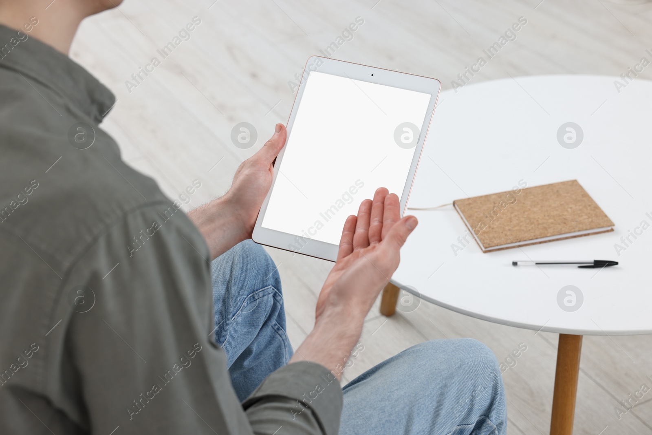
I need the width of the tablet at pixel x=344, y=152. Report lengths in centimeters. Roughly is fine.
Roughly 18 centimeters
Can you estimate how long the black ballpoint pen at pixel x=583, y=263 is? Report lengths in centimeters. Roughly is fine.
Roughly 13 centimeters
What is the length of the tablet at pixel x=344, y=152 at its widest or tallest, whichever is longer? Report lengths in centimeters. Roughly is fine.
Roughly 27 centimeters
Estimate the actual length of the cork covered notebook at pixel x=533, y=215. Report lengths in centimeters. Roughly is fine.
Roughly 19 centimeters
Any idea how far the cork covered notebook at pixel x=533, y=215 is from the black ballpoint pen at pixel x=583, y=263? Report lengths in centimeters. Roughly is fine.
Roughly 10 centimeters
